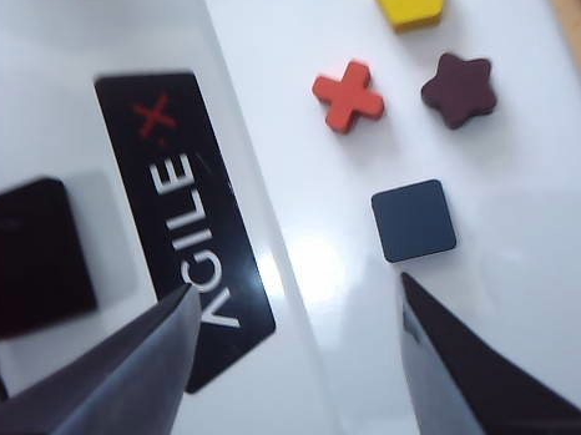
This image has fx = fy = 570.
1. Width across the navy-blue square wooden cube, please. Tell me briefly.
2.8 cm, roughly.
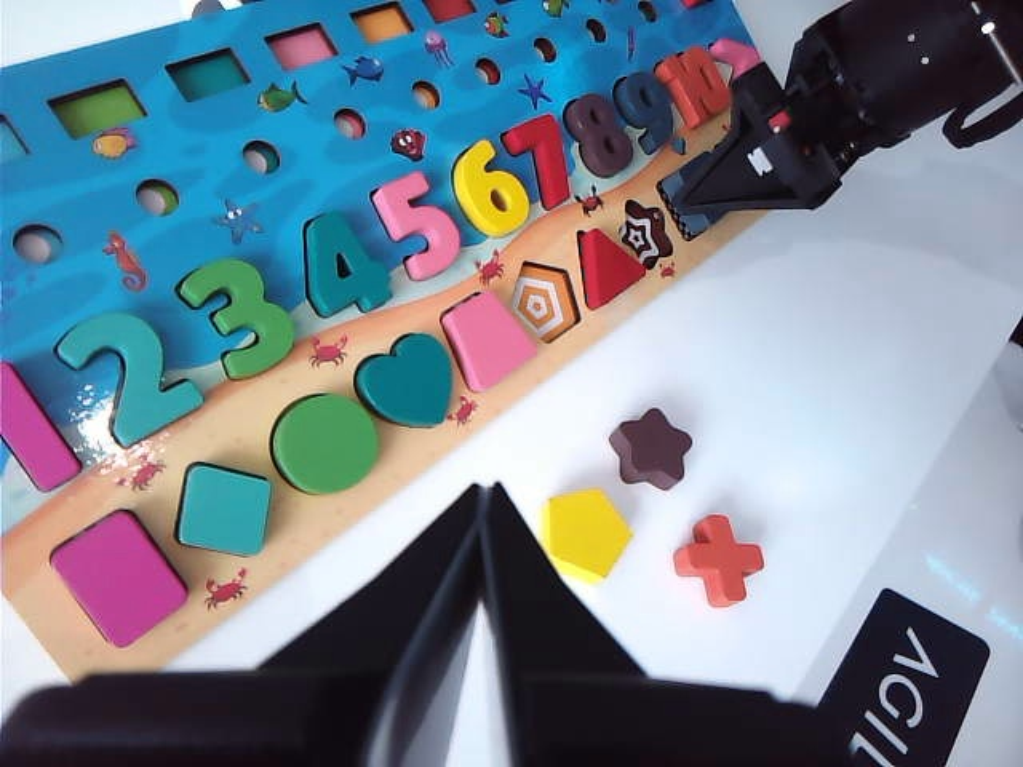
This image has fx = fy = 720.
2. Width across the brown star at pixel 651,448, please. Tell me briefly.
3.4 cm, roughly.
